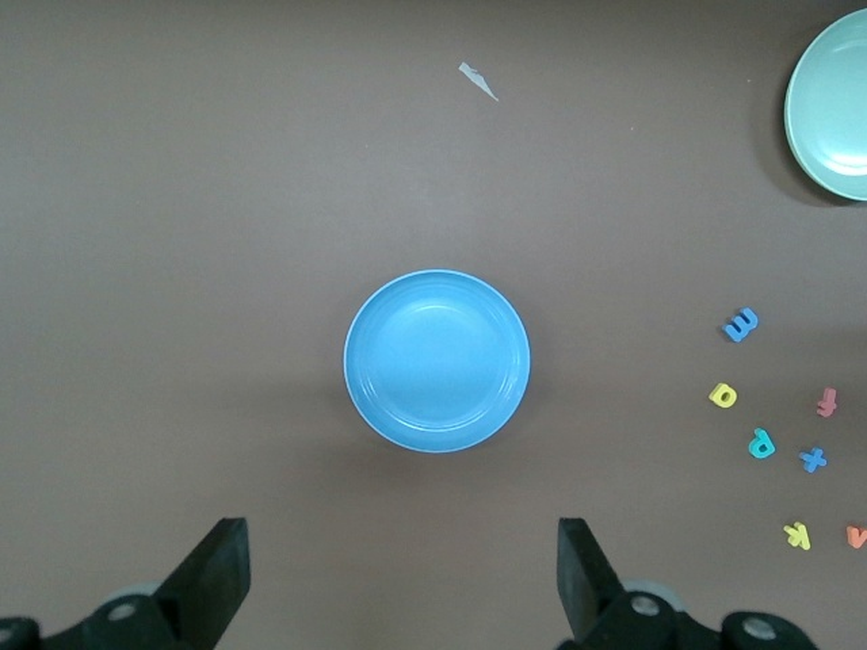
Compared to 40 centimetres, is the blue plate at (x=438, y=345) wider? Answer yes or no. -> no
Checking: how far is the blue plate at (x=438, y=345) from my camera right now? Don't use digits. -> fifty-eight centimetres
